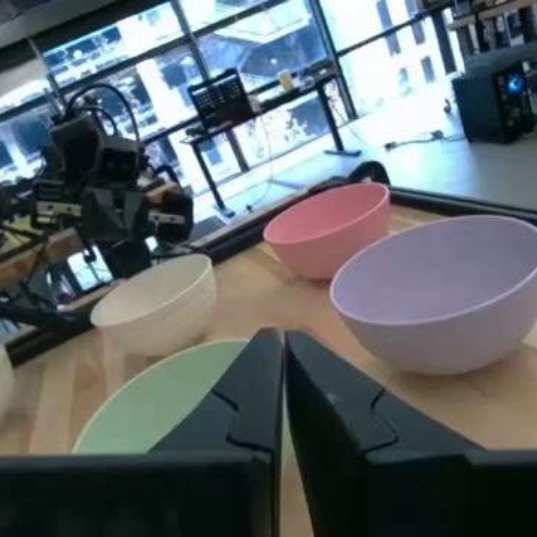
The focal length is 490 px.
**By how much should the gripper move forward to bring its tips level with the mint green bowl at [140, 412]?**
7.7 inches

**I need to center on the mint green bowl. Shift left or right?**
Left

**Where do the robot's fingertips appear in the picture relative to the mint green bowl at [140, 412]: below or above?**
Above

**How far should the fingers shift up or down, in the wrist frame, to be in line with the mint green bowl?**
Down 6.5 inches

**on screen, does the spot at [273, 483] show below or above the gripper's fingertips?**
Below

